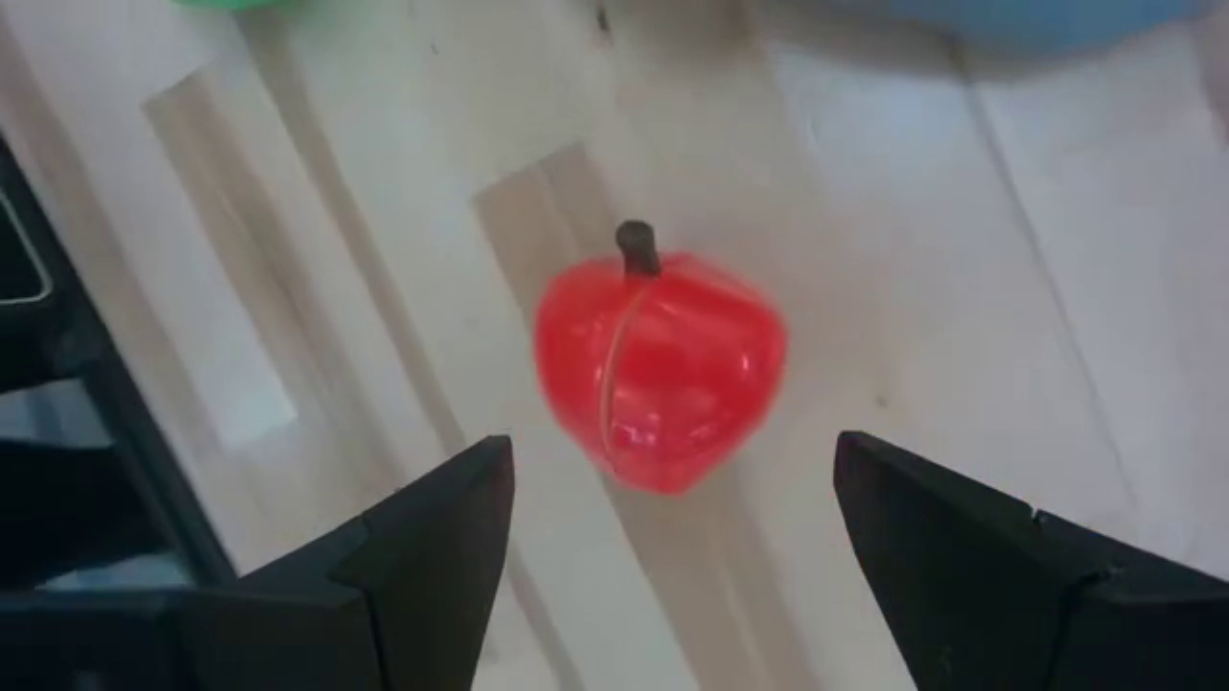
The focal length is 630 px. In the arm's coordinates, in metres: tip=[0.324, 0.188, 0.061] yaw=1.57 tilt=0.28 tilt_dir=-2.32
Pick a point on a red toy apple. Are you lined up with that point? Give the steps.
Red toy apple: at (659, 336)
Where the gripper would land: (688, 421)
Error right in the image ≈ -0.006 m
Error up in the image ≈ 0.018 m
Image right, in the arm's axes = (cos(yaw), sin(yaw)) = (cos(1.57), sin(1.57)) = (0.001, 1.000)
Image up, in the arm's axes = (-sin(yaw), cos(yaw)) = (-1.000, 0.001)
Move = error right · image right + error up · image up = -0.006 · (0.001, 1.000) + 0.018 · (-1.000, 0.001) = (-0.018, -0.006) m
Goal = tip + move = (0.324, 0.188) + (-0.018, -0.006) = (0.306, 0.182) m
Distance to move = √((-0.018)² + (-0.006)²) = 0.019 m
Lined up (within 0.02 m)? 0.019 < 0.02, so yes
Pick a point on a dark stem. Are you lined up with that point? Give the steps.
Dark stem: at (638, 238)
Where the gripper would land: (688, 421)
Error right in the image ≈ -0.012 m
Error up in the image ≈ 0.037 m
Image right, in the arm's axes = (cos(yaw), sin(yaw)) = (cos(1.57), sin(1.57)) = (0.001, 1.000)
Image up, in the arm's axes = (-sin(yaw), cos(yaw)) = (-1.000, 0.001)
Move = error right · image right + error up · image up = -0.012 · (0.001, 1.000) + 0.037 · (-1.000, 0.001) = (-0.037, -0.012) m
Goal = tip + move = (0.324, 0.188) + (-0.037, -0.012) = (0.287, 0.176) m
Distance to move = √((-0.037)² + (-0.012)²) = 0.039 m
Lined up (within 0.02 m)? 0.039 ≥ 0.02, so no
